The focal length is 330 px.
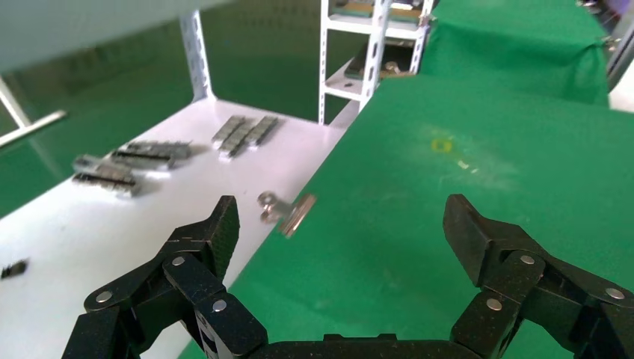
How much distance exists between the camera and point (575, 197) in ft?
1.522

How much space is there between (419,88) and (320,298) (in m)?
0.541

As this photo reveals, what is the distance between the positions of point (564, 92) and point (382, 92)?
100.1cm

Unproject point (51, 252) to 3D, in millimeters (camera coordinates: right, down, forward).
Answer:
(-420, 109, 508)

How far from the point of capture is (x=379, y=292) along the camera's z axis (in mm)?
343

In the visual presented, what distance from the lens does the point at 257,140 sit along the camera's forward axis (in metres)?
0.733

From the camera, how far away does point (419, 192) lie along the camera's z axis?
464 mm

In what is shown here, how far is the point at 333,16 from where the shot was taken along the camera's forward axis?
1.607 metres

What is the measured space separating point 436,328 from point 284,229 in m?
0.196

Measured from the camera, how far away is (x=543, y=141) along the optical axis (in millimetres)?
566

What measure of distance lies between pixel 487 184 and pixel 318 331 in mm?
337

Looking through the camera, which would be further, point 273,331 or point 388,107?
point 388,107

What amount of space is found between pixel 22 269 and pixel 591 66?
1663 millimetres

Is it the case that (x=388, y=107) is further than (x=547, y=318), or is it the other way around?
(x=388, y=107)

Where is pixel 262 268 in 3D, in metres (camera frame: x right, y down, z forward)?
(-0.060, 0.094, 0.357)

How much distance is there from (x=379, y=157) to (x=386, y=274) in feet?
0.710

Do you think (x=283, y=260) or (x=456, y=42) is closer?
(x=283, y=260)

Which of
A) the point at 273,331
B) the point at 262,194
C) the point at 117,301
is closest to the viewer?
the point at 117,301

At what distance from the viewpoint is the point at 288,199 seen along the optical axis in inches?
24.15

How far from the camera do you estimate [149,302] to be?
0.315 feet

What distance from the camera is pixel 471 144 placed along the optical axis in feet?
1.824

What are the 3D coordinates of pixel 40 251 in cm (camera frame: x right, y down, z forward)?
(-43.7, 10.7, 50.8)

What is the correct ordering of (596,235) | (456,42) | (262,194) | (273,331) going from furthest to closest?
(456,42) > (262,194) > (596,235) > (273,331)
